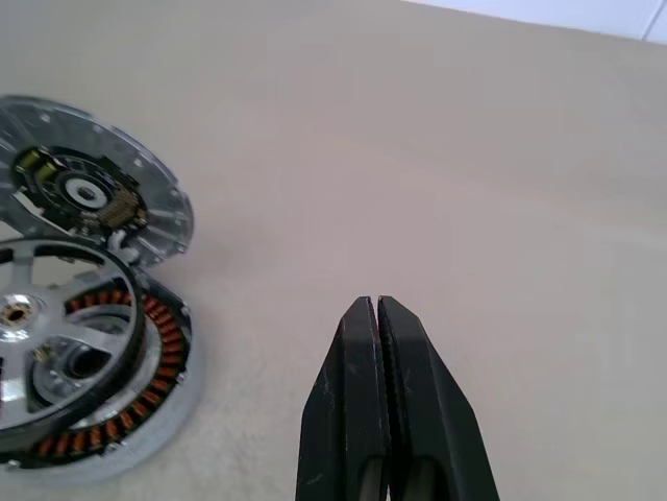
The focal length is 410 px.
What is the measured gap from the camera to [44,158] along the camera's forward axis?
15.4cm

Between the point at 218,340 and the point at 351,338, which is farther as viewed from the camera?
the point at 218,340

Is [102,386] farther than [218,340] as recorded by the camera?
No

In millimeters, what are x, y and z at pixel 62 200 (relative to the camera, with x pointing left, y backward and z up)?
(111, -171, 20)

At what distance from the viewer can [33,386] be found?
15.9cm

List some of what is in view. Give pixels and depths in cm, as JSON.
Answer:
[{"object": "silver spoked rotor", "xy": [52, 346], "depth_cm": 16.9}]

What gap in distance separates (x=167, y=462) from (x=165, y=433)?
1.4 cm

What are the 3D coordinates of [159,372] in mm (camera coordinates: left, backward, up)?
(72, -175, -52)

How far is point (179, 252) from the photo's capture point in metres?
0.192

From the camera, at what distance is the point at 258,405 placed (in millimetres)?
195

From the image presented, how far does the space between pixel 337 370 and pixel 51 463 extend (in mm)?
141

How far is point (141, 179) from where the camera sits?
6.36 inches

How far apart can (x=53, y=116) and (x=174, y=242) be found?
0.226 ft

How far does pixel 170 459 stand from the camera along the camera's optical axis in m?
0.179

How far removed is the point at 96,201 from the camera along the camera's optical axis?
0.172 metres

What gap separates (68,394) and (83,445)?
0.022 meters

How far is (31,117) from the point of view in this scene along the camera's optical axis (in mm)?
139

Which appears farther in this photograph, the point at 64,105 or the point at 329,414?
the point at 64,105
